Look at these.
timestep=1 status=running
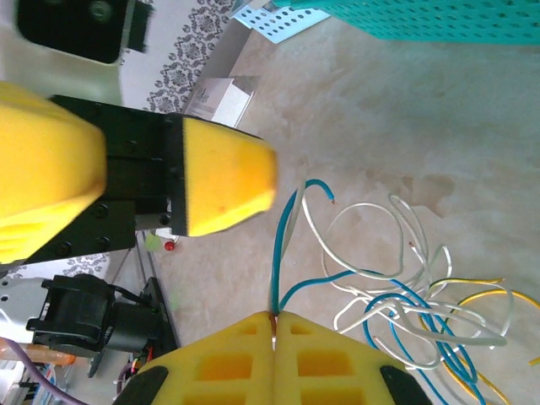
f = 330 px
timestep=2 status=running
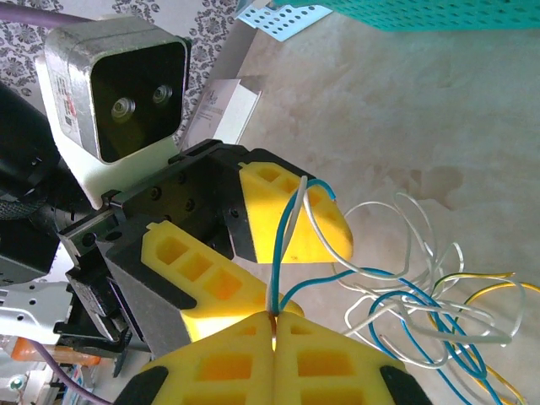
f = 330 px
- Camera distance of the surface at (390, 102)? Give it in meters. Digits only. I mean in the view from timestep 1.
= 0.28
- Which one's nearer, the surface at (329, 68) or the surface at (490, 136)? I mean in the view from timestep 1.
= surface at (490, 136)
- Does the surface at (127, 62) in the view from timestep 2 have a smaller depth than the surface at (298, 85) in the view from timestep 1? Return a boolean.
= True
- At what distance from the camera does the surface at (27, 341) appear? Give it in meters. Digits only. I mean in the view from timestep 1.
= 0.36
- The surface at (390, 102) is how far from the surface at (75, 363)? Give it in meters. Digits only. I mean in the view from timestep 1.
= 0.84
